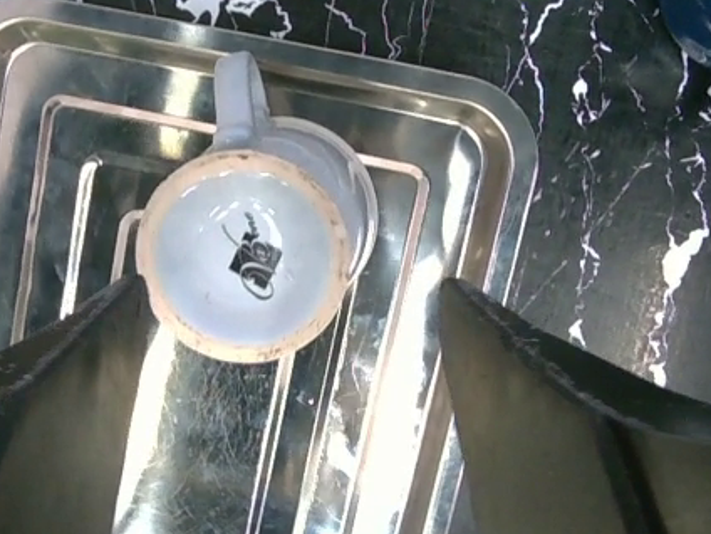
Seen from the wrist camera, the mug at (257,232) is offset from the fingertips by 1cm to the left.
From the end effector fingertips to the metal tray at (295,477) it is 19cm.
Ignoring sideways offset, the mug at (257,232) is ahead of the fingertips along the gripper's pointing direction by 4cm.
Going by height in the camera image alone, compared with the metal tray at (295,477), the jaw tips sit higher.
